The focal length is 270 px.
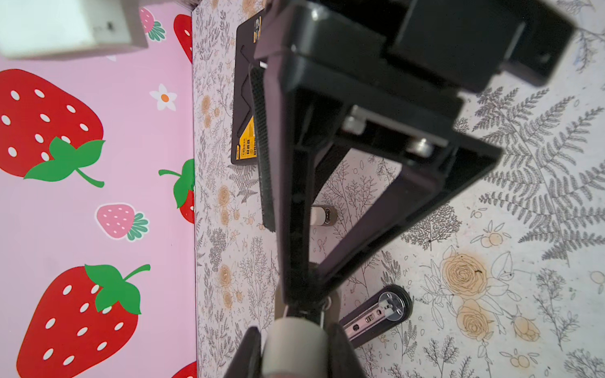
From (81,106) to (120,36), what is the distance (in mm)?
602

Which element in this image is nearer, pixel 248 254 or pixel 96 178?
pixel 248 254

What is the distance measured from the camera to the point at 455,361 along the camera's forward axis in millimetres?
275

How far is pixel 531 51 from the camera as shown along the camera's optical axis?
6.2 cm

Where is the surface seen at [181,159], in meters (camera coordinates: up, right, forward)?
(0.067, -0.297, 0.657)

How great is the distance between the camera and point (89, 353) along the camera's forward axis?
1.589 feet

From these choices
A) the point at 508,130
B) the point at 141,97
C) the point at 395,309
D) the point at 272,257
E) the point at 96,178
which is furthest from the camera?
the point at 141,97

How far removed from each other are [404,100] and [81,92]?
26.56 inches

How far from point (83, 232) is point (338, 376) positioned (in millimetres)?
600

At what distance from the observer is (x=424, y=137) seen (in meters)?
0.07

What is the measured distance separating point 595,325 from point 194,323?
0.66m

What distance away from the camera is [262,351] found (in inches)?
3.42

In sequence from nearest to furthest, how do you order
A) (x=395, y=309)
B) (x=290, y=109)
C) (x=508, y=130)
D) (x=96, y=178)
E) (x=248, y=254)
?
(x=290, y=109) → (x=508, y=130) → (x=395, y=309) → (x=248, y=254) → (x=96, y=178)

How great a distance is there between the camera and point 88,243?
1.655 feet

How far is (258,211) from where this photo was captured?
0.48m

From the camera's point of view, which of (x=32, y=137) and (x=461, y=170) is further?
(x=32, y=137)

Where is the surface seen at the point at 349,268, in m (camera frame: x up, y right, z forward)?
(-0.027, 0.017, 0.098)

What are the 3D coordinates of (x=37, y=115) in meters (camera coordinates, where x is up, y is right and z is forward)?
(0.124, -0.474, 0.473)

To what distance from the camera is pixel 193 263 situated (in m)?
0.64

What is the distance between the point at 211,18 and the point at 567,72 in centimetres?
65.1

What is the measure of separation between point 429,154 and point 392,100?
2.2 cm

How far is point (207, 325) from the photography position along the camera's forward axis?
56.9 centimetres

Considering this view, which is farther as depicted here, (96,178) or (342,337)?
(96,178)
